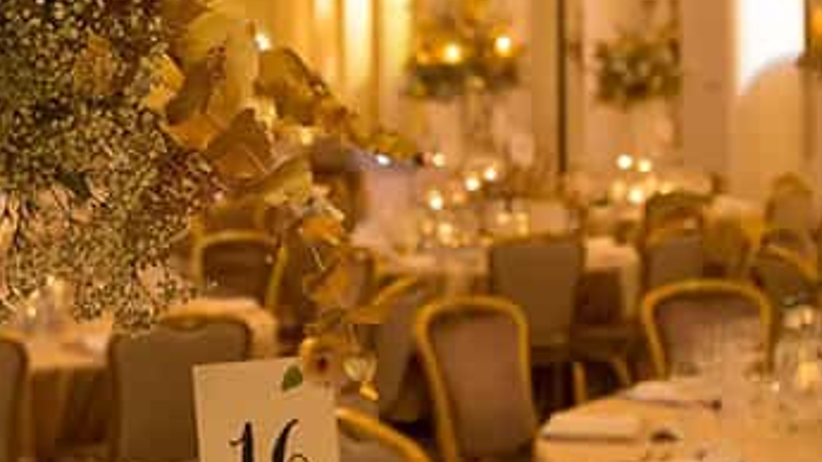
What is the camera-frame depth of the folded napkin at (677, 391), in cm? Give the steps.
Edges: (624, 392), (719, 392)
Real span across the line of sight ≈ 25.1 cm
Span in pixels = 719 − 624 = 95 px
Focal length ≈ 1740 px
Distance = focal length × real span ÷ span in pixels = 1740 × 25.1 ÷ 95 = 459.7 cm
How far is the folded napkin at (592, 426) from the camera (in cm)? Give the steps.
Edges: (542, 427), (643, 427)
Real span across the line of sight ≈ 24.8 cm
Span in pixels = 643 − 542 = 101 px
Distance = focal length × real span ÷ span in pixels = 1740 × 24.8 ÷ 101 = 427.2 cm
